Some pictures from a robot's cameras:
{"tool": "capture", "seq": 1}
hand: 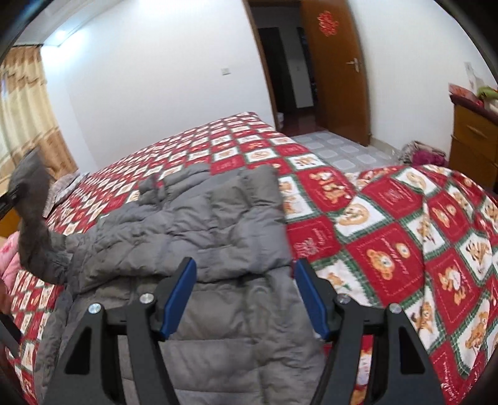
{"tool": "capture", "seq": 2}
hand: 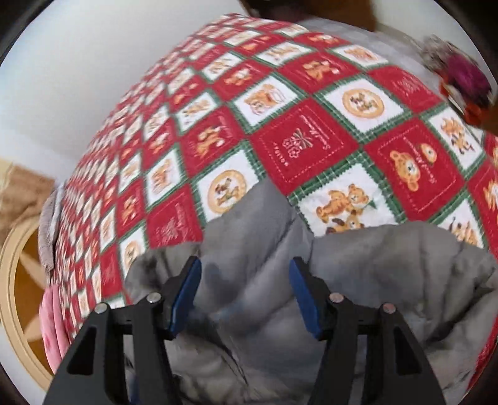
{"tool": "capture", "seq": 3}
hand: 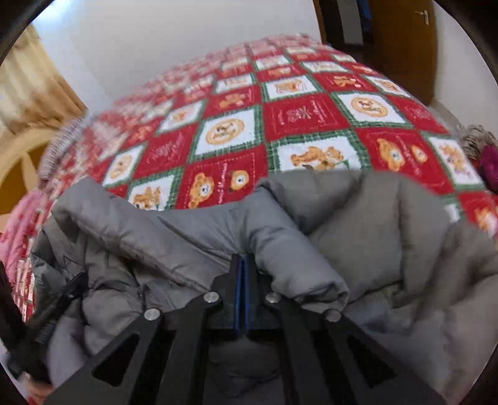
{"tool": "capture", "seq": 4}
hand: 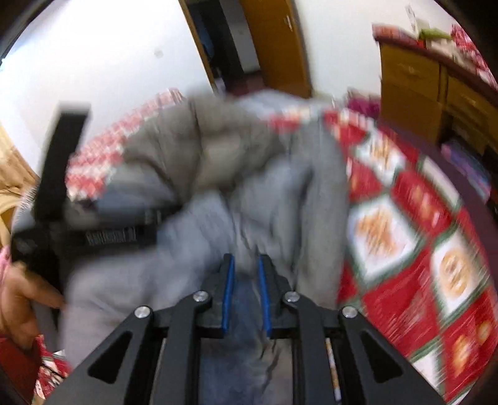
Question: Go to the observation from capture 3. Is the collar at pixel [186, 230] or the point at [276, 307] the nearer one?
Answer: point at [276, 307]

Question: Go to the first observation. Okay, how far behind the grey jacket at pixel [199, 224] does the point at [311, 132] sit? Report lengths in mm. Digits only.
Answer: 2067

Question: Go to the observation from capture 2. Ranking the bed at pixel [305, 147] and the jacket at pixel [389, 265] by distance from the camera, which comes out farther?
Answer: bed

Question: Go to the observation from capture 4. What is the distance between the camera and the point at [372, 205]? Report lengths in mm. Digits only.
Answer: 179

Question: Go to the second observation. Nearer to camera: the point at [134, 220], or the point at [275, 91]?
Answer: point at [275, 91]

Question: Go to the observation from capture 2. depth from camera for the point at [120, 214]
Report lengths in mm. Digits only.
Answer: 298

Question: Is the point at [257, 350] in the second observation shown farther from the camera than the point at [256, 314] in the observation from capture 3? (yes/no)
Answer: Yes.

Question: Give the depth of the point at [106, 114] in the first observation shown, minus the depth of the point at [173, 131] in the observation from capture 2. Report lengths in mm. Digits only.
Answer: 1308

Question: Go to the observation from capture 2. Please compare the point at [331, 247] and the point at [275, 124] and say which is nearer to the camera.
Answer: point at [331, 247]

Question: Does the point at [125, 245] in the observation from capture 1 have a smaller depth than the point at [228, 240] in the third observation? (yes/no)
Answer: No.

